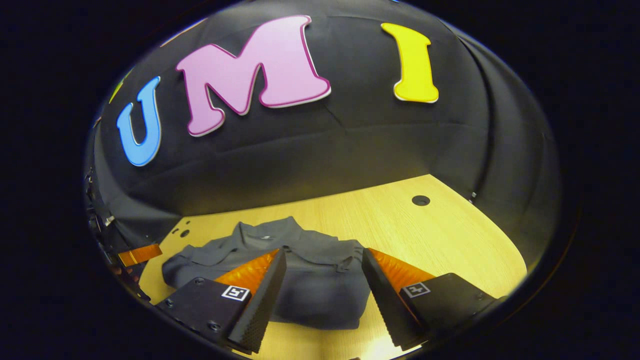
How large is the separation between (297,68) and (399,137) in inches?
12.91

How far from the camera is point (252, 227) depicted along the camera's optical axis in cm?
41.6

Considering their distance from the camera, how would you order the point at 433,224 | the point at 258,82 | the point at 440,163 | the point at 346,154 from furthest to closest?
1. the point at 440,163
2. the point at 346,154
3. the point at 433,224
4. the point at 258,82

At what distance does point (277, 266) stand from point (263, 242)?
0.290 meters

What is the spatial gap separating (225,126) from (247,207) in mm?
319

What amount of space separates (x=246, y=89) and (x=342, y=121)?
0.238 m

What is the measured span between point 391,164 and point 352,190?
157mm

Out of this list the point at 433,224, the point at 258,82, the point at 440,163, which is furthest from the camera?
the point at 440,163

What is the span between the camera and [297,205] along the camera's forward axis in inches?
19.82

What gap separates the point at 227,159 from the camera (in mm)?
374

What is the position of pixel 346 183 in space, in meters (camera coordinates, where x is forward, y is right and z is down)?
(0.489, 0.079, -0.003)

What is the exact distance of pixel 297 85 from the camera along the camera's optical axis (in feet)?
0.901

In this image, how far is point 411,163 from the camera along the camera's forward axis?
1.523ft

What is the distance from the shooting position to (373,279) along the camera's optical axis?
100 millimetres

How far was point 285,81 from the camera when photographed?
0.265 metres

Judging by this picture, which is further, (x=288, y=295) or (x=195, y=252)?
(x=195, y=252)

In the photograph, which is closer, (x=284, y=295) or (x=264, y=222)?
(x=284, y=295)

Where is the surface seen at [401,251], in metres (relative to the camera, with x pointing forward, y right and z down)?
(0.274, 0.166, 0.156)

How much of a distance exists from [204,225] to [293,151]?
1.539 ft

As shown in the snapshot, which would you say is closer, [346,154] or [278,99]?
[278,99]

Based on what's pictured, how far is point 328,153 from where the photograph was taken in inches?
16.01

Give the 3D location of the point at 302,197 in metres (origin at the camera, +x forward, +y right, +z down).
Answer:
(0.506, -0.059, 0.047)

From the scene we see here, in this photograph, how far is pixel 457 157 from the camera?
42.3 cm
